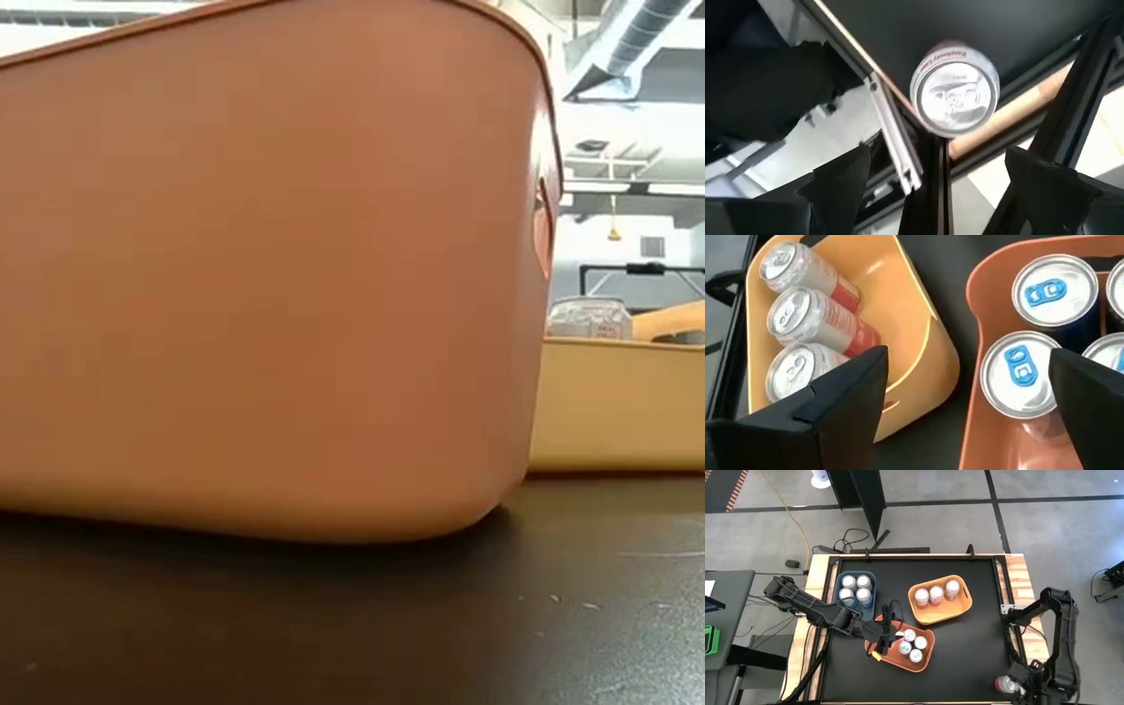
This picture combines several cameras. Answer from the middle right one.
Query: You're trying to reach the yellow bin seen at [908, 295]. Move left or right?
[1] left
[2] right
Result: 1
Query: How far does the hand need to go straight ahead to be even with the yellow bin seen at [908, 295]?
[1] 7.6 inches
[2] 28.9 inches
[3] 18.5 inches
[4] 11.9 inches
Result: 4
